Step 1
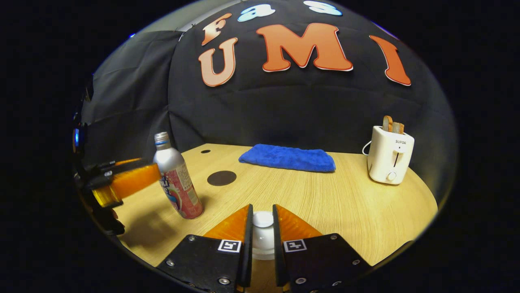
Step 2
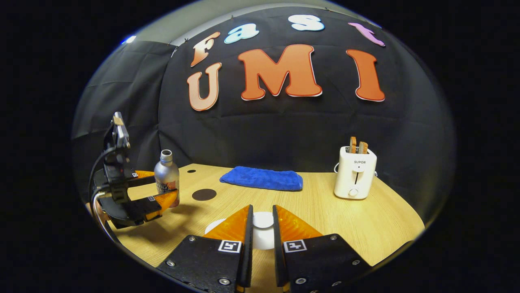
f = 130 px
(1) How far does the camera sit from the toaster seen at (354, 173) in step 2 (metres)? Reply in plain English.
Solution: It's roughly 0.279 meters from the lens.
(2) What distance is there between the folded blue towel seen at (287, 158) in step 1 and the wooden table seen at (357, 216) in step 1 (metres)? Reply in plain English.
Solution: They're about 0.322 meters apart.
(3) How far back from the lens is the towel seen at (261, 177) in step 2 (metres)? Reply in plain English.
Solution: Its depth is about 0.522 meters.
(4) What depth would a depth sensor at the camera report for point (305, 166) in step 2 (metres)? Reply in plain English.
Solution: Approximately 0.563 meters.
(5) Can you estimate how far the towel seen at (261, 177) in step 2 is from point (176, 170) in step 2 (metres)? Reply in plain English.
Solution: They're about 0.353 meters apart.
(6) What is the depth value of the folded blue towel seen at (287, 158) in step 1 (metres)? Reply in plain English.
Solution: 0.455 meters from the camera.
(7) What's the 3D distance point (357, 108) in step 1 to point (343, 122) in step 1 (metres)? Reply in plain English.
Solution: About 0.090 meters apart.
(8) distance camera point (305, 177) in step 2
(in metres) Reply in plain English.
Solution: Depth: 0.527 meters.
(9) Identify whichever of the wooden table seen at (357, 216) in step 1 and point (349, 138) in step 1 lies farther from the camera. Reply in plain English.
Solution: Point (349, 138) in step 1 is the farther one.
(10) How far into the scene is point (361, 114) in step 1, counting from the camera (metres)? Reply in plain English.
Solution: Roughly 0.357 meters from the viewpoint.
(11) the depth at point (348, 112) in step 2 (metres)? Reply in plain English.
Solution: The depth is 0.407 meters.
